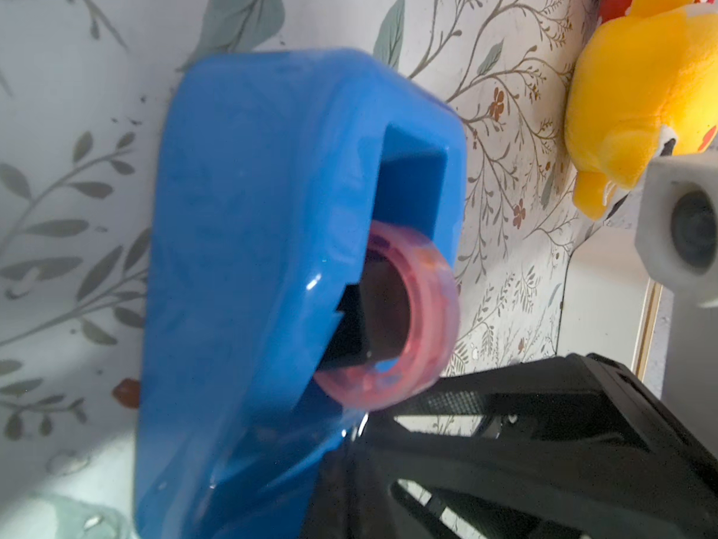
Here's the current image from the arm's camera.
Point (158,121) appears at a camera distance of 8.6 centimeters.
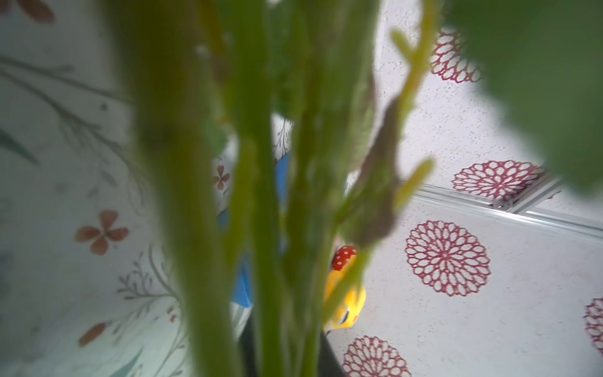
Point (117,241) appears at a camera distance of 7.1 centimeters.
